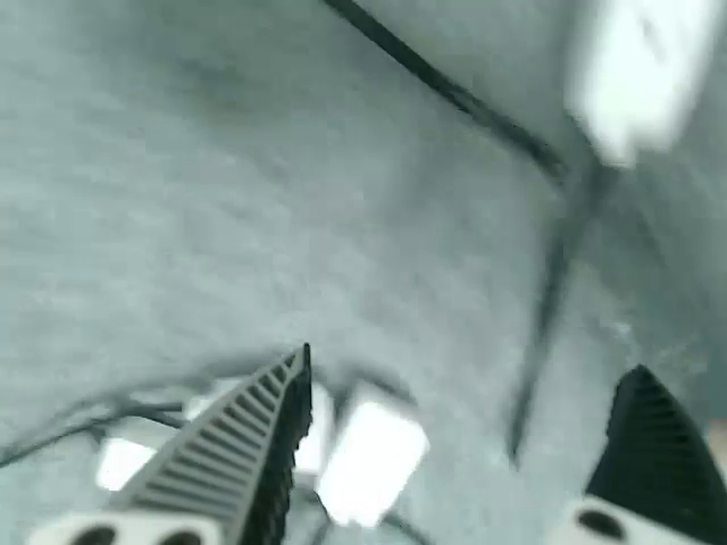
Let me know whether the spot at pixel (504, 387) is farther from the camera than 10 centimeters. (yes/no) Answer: Yes.
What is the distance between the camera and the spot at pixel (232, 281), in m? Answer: 0.213 meters.
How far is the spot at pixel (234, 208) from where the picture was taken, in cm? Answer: 20.2 centimeters.
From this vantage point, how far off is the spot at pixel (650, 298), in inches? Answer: 8.0 inches.
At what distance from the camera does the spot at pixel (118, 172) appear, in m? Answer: 0.199 meters.
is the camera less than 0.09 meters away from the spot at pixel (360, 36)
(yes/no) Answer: No.
